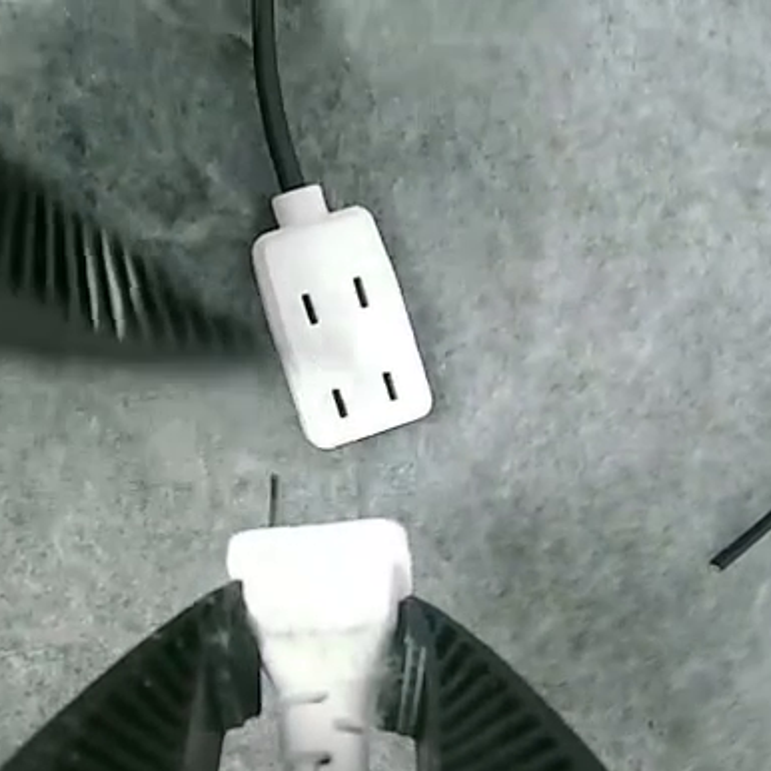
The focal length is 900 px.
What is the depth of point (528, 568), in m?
0.236
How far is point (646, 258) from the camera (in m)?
0.223
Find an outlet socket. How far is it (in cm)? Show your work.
Location: (344, 332)
Edges: (296, 191), (376, 434)
Size in the image = sqrt((376 - 296)**2 + (434 - 191)**2) = 256 px
True size ~ 5.6 cm
Distance = focal length * true size / size in the image = 900 * 5.6 / 256 = 19.7 cm
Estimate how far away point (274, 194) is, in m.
0.206
